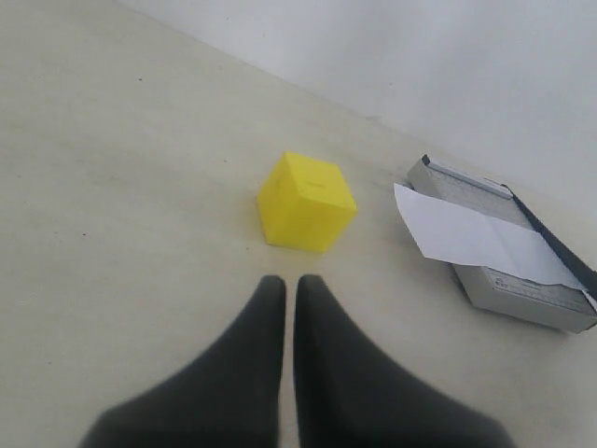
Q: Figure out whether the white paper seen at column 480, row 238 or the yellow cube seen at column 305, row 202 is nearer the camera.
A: Closer: the yellow cube
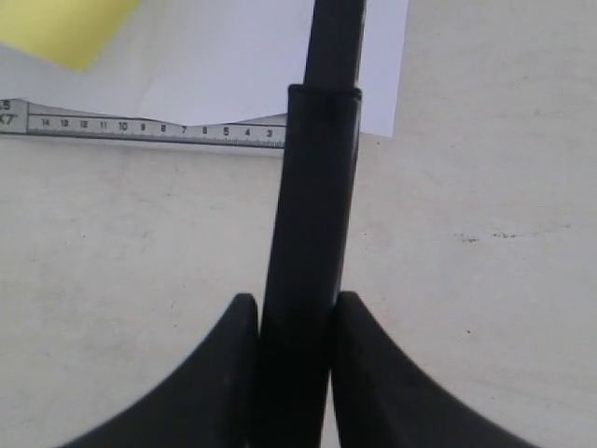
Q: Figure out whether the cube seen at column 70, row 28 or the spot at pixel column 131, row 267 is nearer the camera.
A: Closer: the cube seen at column 70, row 28
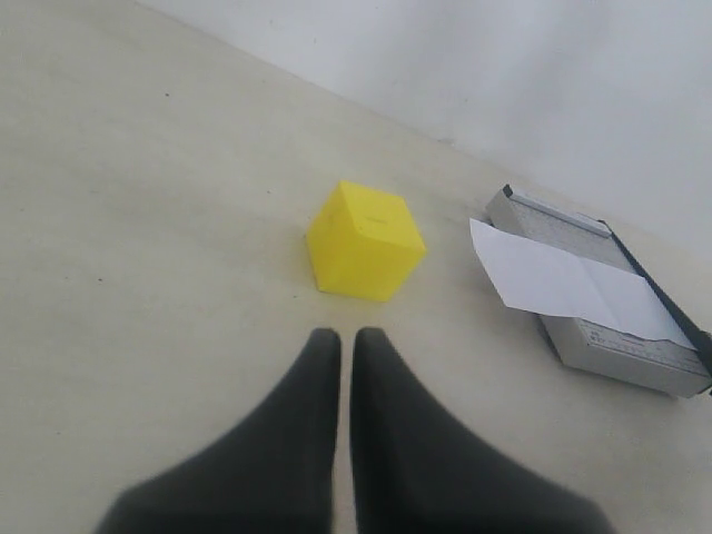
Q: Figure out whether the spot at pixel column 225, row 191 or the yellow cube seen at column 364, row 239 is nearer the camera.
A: Closer: the yellow cube seen at column 364, row 239
